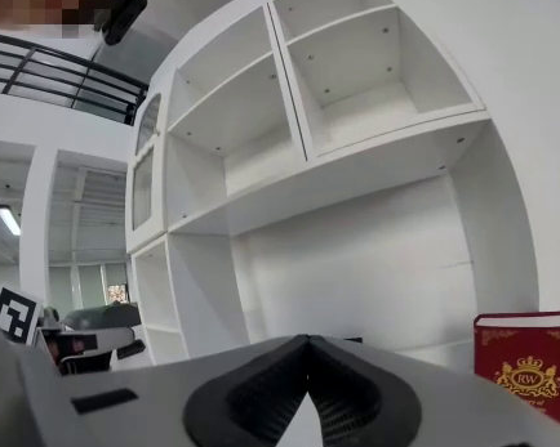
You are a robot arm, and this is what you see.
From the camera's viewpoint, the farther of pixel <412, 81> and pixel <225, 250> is pixel <225, 250>.
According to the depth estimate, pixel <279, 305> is 633 mm from the camera.
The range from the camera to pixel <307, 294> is 579 mm.
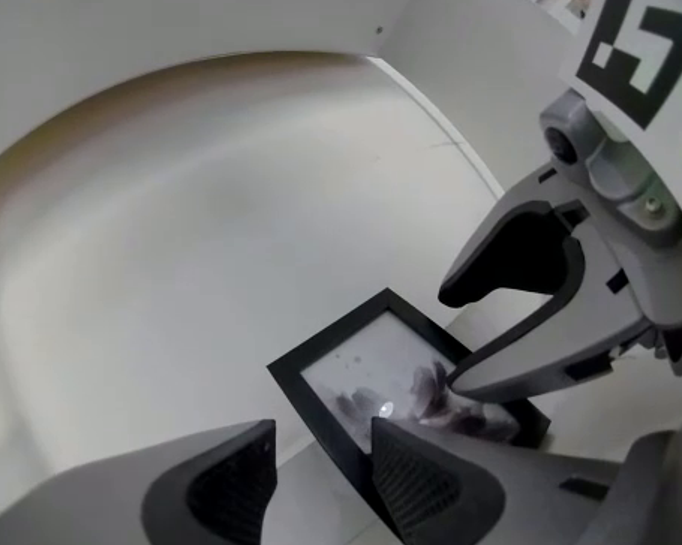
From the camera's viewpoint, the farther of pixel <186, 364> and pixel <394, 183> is pixel <394, 183>.
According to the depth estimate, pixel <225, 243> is 191 mm from the camera.
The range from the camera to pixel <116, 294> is 144 mm.
